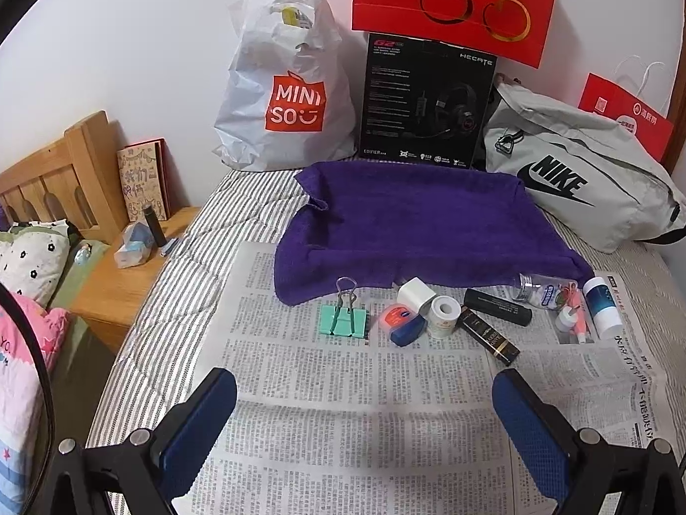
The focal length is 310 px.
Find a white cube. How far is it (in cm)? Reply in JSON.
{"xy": [416, 293], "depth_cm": 28.9}
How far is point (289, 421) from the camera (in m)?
0.214
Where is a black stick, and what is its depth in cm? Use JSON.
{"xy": [496, 305], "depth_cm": 30.1}
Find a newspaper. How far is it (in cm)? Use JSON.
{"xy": [359, 416], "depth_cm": 22.1}
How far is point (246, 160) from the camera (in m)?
0.457
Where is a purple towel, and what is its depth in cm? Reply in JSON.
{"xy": [420, 223], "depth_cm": 39.7}
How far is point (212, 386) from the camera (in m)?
0.087
